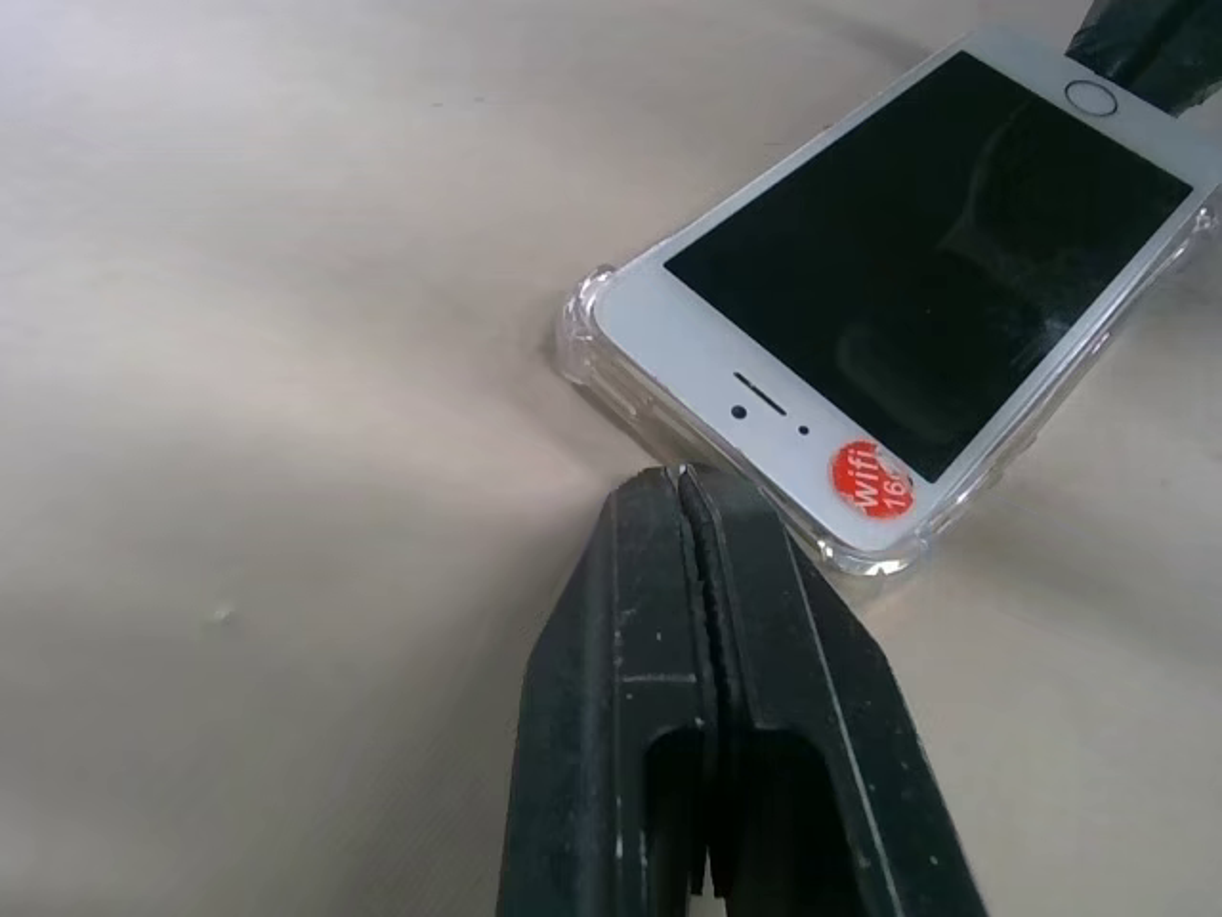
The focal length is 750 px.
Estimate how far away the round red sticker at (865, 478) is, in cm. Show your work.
Actual size ≈ 1.2 cm
Edges: (836, 451), (903, 514)
Size in pixels = √((903 − 836)² + (514 − 451)²) = 92 px
Distance = focal length × actual size / size in pixels = 750 × 1.2 / 92 = 9.8 cm
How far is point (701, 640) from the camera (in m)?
0.06
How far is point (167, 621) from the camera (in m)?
0.09
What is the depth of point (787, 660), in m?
0.06
